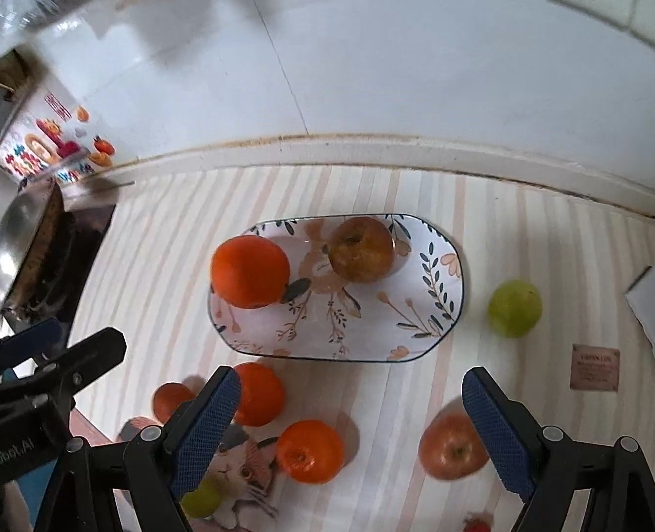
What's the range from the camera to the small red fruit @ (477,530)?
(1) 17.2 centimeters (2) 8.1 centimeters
1
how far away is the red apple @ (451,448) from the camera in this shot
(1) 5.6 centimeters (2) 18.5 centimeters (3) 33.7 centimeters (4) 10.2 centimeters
2
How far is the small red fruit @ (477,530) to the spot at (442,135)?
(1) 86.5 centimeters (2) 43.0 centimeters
2
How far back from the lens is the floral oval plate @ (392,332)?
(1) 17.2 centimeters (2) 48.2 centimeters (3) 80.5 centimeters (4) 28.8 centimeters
4
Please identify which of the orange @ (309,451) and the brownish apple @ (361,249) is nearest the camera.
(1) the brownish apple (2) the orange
2
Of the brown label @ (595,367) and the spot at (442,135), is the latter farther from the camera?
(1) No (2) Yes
2
